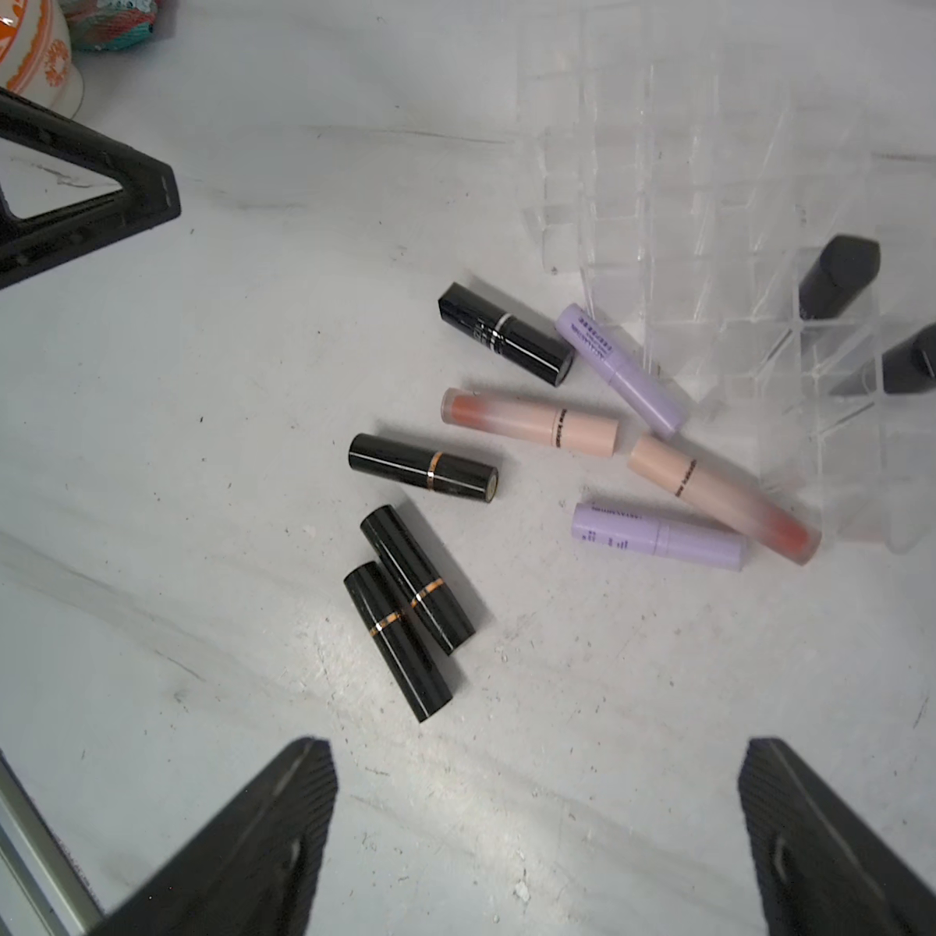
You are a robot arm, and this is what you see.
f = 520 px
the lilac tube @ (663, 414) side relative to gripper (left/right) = right
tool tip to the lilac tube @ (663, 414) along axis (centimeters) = 18
